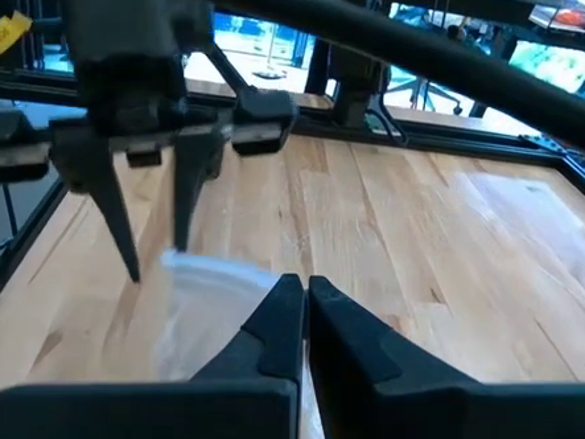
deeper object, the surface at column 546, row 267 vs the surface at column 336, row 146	surface at column 336, row 146
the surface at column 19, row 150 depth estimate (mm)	217
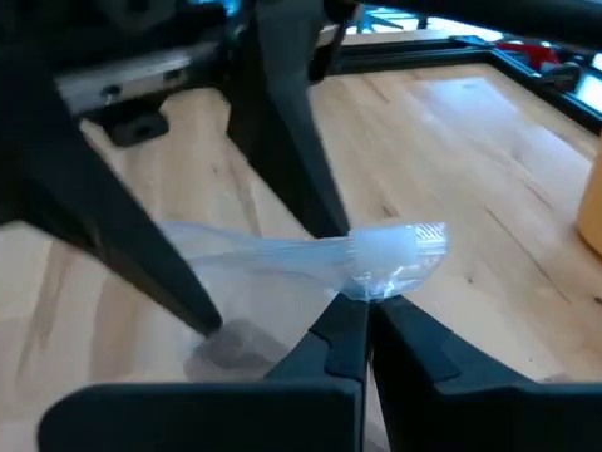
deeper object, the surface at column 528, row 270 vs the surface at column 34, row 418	surface at column 528, row 270
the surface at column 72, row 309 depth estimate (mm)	314
